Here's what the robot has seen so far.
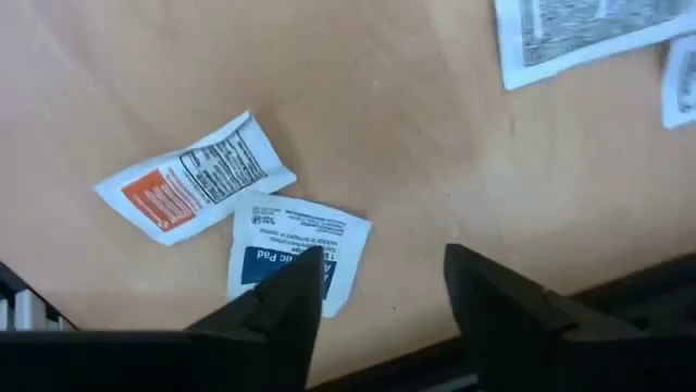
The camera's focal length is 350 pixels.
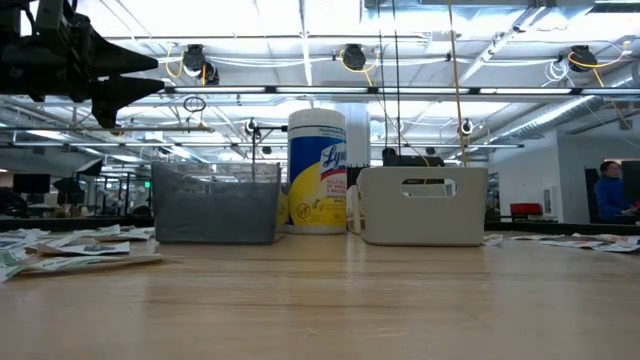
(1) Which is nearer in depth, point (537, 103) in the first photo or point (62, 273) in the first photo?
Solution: point (537, 103) in the first photo
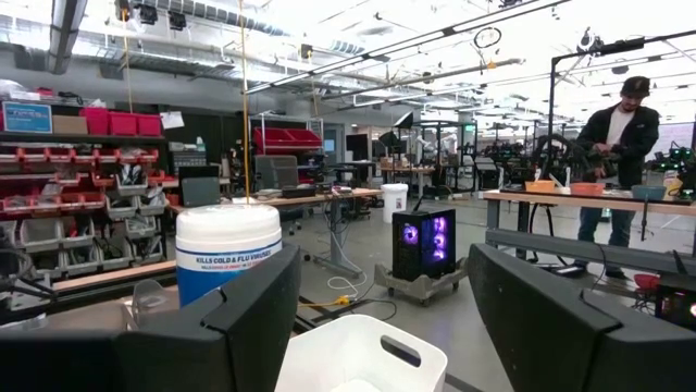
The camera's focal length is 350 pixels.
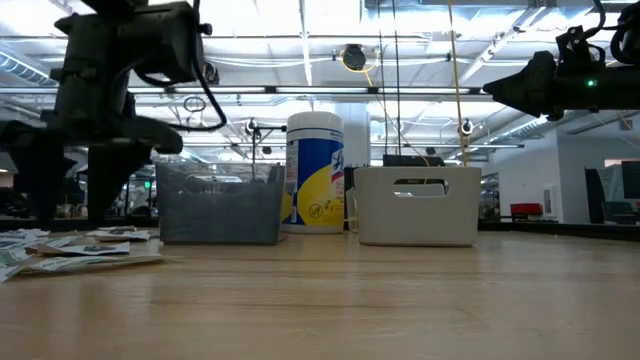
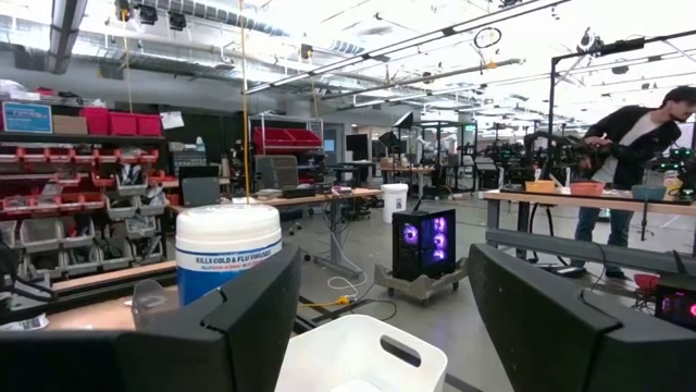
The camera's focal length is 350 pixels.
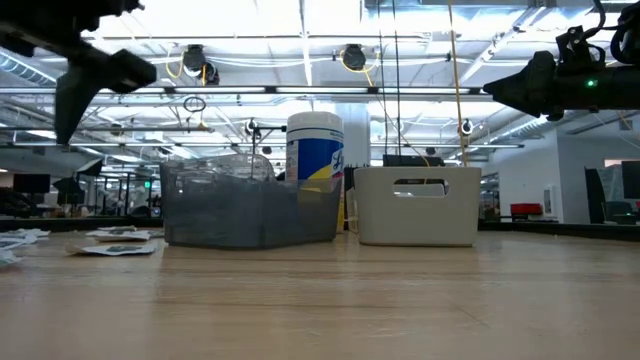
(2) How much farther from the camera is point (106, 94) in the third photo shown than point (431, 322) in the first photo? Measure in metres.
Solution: 4.293
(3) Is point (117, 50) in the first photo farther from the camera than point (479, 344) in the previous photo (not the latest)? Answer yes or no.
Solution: no
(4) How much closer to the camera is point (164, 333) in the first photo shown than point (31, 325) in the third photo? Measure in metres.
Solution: 0.533
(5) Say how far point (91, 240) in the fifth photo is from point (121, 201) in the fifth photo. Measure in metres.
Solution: 0.285
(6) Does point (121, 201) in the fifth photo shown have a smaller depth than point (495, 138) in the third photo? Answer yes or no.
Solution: yes
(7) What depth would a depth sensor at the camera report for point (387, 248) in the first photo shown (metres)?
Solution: 0.138
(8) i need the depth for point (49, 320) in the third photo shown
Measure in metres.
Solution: 0.601
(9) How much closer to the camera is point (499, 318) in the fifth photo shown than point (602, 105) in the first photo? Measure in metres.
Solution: 0.029
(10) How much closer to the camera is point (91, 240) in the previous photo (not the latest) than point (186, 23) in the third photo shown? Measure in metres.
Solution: 1.963
